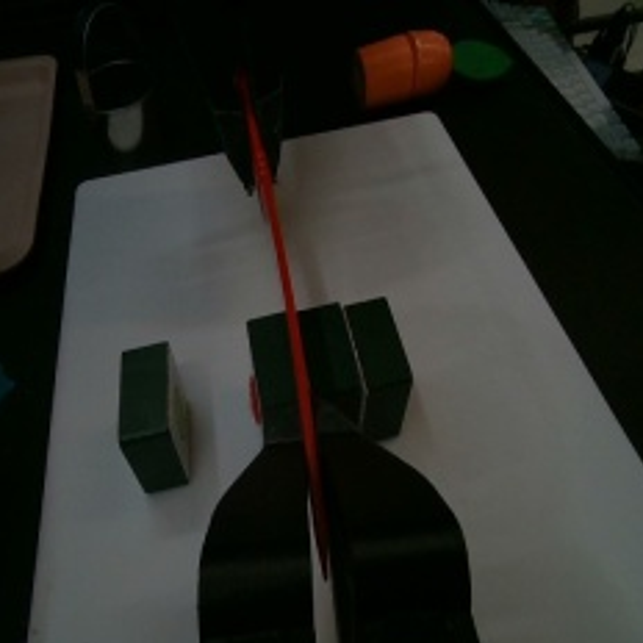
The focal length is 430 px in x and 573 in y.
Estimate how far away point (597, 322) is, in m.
0.243
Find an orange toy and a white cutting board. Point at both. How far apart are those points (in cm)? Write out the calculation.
Orange toy: at (406, 59), depth ≈ 34.1 cm
White cutting board: at (472, 309), depth ≈ 24.9 cm
Difference in the image plane ≈ 15.9 cm
Depth difference = 34.1 − 24.9 = 9.2 cm
Total distance = √(difference in the image plane² + depth difference²) = √(15.9² + 9.2²) = 18.4 cm
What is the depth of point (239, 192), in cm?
30.5
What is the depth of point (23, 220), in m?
0.301
